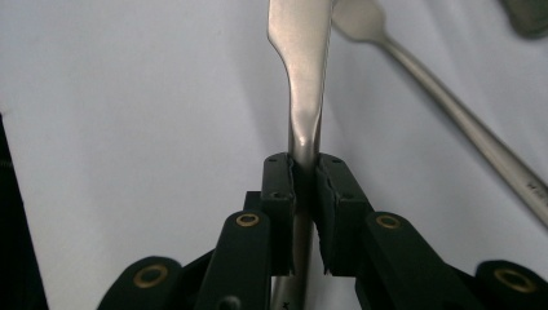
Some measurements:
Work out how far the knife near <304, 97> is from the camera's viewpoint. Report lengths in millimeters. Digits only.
92
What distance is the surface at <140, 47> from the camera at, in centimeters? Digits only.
14.7
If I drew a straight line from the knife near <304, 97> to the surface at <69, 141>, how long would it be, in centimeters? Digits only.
12.8
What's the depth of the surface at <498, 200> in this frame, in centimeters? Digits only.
12.2
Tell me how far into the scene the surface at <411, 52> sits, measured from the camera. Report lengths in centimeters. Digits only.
13.3
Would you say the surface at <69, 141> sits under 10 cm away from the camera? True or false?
False.
